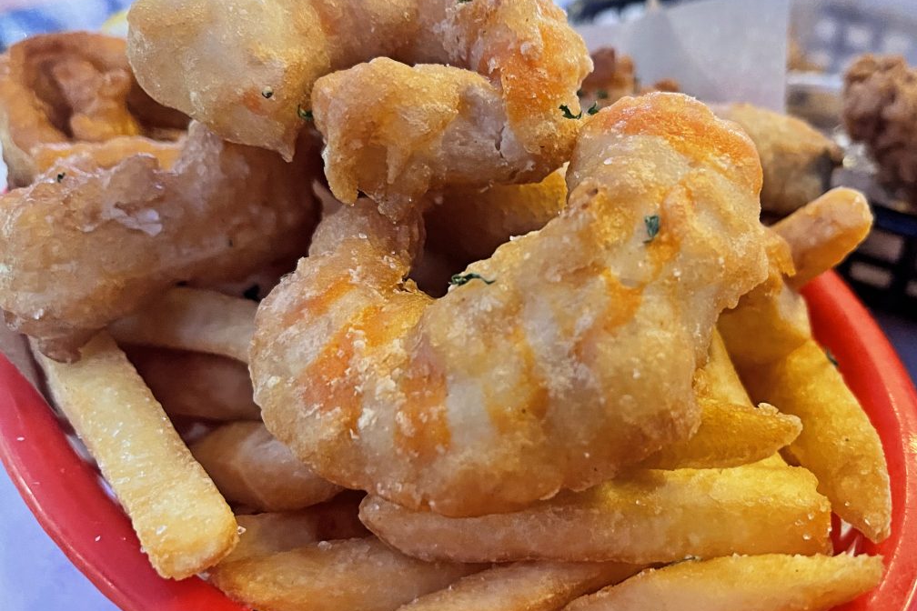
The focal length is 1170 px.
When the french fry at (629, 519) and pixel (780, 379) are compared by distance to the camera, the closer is the french fry at (629, 519).
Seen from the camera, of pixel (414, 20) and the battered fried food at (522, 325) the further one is pixel (414, 20).
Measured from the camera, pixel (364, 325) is 17 centimeters away.
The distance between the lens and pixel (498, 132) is 18 centimeters.
